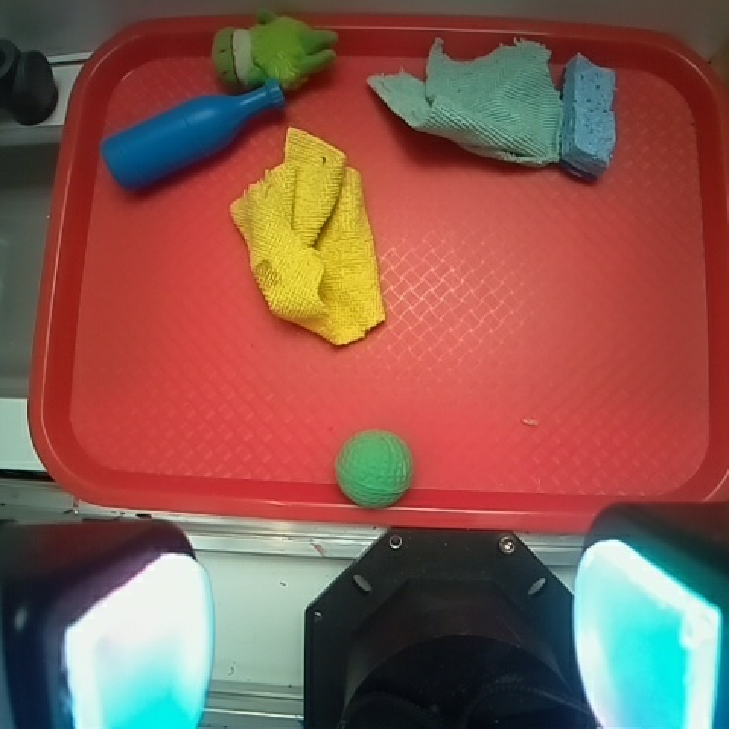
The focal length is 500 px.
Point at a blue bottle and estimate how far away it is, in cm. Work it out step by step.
Position in the image: (186, 134)
Endpoints: (109, 170), (282, 91)
Size in pixels = √((282 − 109)² + (170 − 91)²) = 190 px
Actual size ≈ 11.3 cm
Distance from the camera = focal length × actual size ÷ size in pixels = 500 × 11.3 ÷ 190 = 29.7 cm
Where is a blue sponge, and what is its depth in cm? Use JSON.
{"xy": [589, 116], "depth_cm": 28.1}
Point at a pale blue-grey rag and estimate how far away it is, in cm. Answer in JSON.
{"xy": [481, 101], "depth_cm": 28.3}
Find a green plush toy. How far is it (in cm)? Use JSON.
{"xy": [270, 52], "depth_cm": 28.7}
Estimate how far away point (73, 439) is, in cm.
29.1
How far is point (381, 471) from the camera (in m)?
0.26
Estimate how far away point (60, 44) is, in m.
0.32
